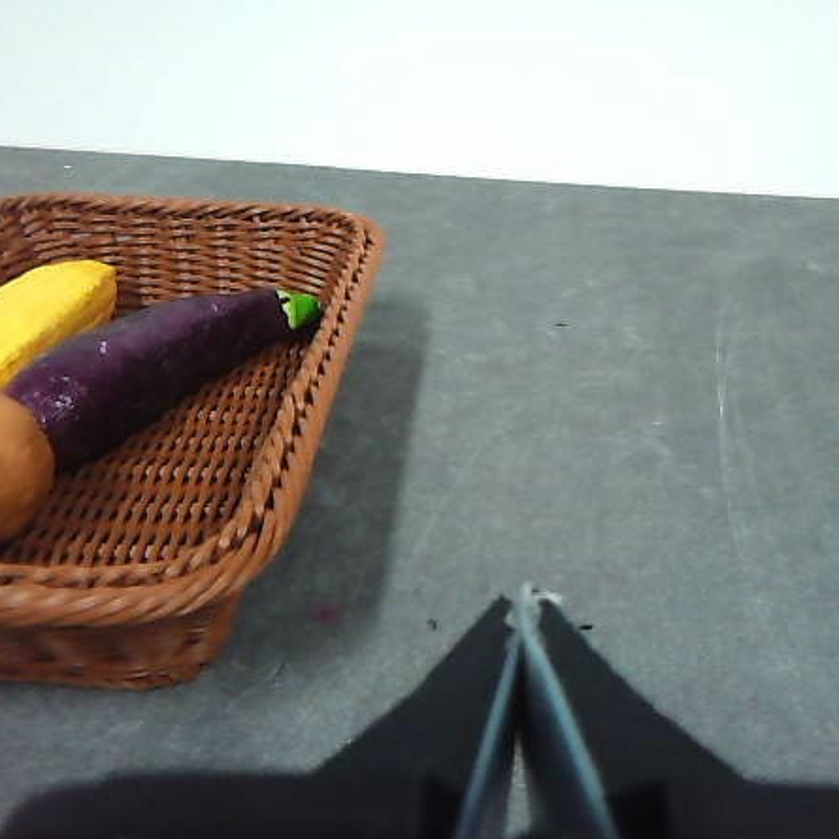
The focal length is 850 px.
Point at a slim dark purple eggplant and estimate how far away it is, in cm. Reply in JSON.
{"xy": [112, 378], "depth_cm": 31.0}
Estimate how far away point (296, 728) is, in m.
0.25
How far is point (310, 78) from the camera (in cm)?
66.0
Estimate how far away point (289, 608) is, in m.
0.29
